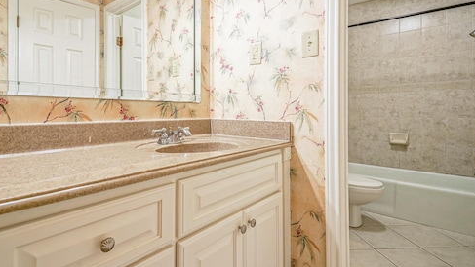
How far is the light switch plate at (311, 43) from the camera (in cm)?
113.3
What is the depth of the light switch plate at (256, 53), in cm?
132.7
